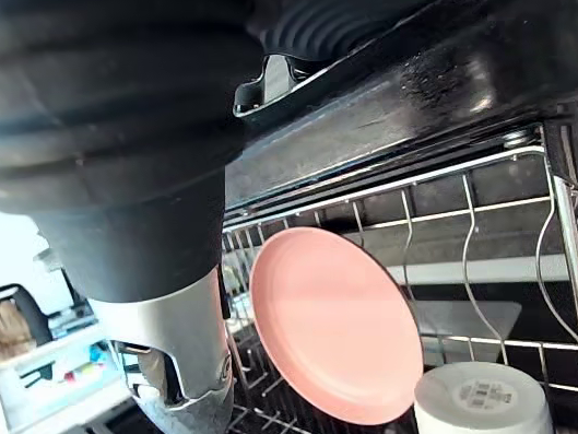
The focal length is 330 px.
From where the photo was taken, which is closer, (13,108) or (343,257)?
(13,108)

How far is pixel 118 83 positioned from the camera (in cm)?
8.5

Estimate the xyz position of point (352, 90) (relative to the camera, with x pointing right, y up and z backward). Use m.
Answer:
(0.034, 0.069, -0.184)

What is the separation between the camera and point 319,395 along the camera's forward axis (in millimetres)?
383

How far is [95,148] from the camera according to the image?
3.55 inches

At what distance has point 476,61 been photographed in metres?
0.160

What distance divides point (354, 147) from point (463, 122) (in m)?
0.059

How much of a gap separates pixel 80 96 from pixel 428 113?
0.511 feet

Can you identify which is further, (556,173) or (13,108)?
(556,173)

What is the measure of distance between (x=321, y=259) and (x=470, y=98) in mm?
207

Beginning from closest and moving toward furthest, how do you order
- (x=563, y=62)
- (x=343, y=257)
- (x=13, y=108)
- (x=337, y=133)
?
(x=13, y=108) < (x=563, y=62) < (x=337, y=133) < (x=343, y=257)

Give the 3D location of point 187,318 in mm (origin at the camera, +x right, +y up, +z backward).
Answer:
(-40, -40, -126)

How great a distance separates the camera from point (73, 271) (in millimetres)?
115

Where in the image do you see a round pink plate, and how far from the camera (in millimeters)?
(331, 324), 364 millimeters

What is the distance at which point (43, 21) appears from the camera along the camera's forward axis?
0.247ft

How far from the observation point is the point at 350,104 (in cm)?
19.1

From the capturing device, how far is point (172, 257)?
4.58 inches

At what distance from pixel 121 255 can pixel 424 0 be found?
0.540 ft
